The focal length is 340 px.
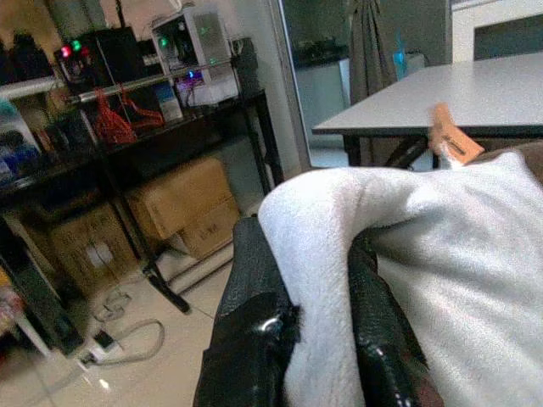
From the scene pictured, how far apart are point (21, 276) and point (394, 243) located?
1.40 m

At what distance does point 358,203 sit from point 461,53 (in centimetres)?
120.4

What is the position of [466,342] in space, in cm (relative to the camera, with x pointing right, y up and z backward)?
(4.9, -3.7, -8.8)

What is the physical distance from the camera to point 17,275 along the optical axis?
1150mm

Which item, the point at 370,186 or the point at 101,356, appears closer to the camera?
the point at 370,186

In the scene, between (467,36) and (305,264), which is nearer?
(305,264)

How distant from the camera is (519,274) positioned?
0.09 m

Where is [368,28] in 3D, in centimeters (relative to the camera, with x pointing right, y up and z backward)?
(38.6, 69.1, -138.3)

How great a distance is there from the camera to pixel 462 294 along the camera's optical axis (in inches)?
3.58

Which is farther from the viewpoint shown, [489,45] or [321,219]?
[489,45]

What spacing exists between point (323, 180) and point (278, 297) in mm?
24

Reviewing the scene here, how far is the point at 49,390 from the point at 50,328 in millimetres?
201

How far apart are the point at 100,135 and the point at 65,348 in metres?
0.80

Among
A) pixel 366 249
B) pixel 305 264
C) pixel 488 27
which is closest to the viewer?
pixel 305 264

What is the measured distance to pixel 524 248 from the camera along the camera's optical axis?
3.80 inches

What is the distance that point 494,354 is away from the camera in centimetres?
8.6

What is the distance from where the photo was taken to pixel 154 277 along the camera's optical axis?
153.7 cm

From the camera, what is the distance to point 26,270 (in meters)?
1.17

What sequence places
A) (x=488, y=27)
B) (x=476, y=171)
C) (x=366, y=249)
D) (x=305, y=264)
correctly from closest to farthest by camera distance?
(x=305, y=264)
(x=366, y=249)
(x=476, y=171)
(x=488, y=27)

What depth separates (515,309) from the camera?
0.09 metres

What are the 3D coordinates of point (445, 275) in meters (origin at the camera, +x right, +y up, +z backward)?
(0.047, -0.020, -0.093)

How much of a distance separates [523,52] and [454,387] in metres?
1.17

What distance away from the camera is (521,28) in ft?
3.11
